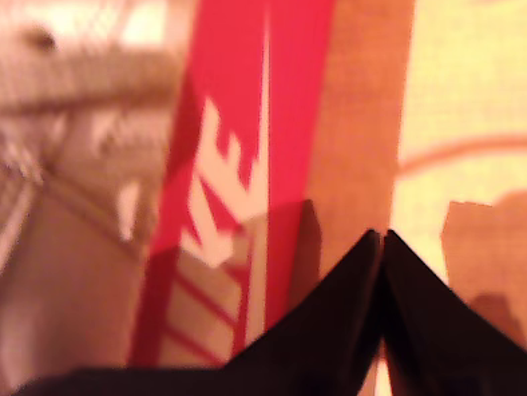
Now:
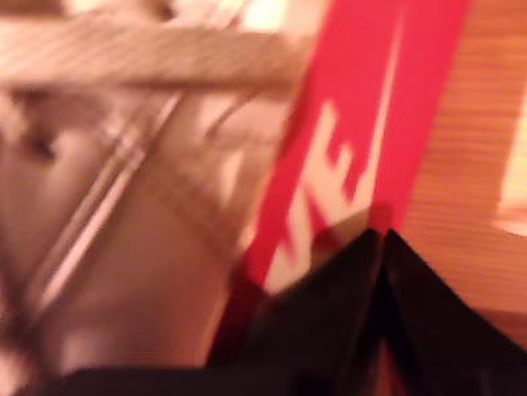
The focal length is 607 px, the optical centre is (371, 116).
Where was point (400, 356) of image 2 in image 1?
on the gripper
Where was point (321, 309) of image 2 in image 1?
on the gripper
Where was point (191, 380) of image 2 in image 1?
on the gripper
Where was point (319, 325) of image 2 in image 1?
on the gripper
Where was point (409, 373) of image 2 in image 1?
on the gripper
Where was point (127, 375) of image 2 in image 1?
on the gripper
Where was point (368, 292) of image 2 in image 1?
on the gripper
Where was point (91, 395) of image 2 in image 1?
on the gripper
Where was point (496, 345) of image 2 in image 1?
on the gripper
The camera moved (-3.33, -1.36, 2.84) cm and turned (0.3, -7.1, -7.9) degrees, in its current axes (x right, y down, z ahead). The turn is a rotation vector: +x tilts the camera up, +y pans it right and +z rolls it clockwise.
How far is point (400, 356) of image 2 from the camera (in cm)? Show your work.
Same point in image 1: it moves with the camera, so can't triangulate
Depth by eye: about 10.0 cm
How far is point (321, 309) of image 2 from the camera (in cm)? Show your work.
Same point in image 1: it moves with the camera, so can't triangulate
Depth by eye: about 9.4 cm
